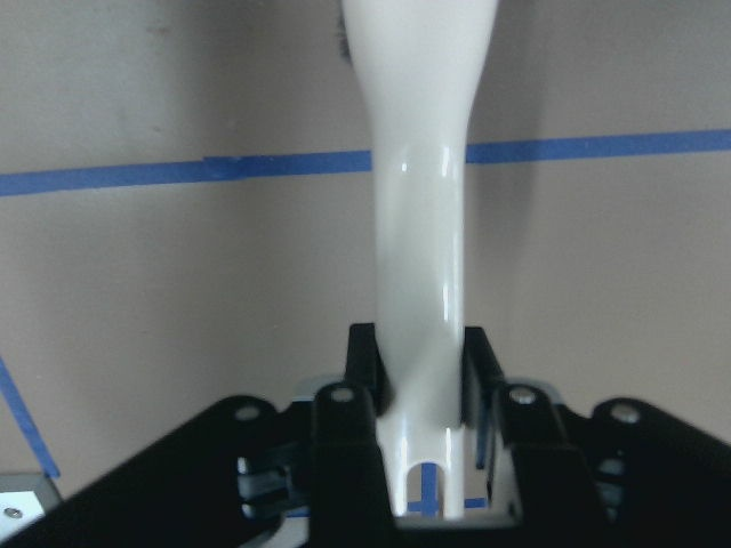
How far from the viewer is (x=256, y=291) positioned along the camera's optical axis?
26.3 cm

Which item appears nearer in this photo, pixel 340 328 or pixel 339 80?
pixel 339 80

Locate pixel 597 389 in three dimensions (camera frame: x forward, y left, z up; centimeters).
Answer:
(29.9, -12.5, -6.6)

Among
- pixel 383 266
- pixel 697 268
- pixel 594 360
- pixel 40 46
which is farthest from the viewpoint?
pixel 594 360

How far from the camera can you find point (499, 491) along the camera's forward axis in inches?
4.02

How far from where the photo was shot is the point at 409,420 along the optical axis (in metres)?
0.14

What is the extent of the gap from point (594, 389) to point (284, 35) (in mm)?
241

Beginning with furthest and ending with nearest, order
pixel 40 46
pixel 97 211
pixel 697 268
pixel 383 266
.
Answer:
pixel 697 268 → pixel 97 211 → pixel 40 46 → pixel 383 266

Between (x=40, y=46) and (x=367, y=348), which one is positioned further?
(x=40, y=46)

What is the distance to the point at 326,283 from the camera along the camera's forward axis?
0.862ft

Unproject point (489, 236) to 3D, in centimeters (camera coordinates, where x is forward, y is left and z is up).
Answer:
(25.6, -5.5, 1.7)

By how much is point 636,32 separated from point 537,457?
19.8 centimetres

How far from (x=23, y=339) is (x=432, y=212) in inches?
9.36

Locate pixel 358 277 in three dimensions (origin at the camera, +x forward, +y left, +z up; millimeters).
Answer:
(262, 8, -3)

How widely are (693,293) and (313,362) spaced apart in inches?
7.90

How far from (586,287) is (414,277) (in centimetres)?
16.4

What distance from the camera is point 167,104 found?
22.3 cm

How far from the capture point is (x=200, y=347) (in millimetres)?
275

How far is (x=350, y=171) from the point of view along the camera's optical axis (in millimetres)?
239

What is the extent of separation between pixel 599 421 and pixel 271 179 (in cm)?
17.4

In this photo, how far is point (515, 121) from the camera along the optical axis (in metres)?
0.23

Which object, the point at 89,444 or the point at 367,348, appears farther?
the point at 89,444

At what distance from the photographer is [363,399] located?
11.3cm
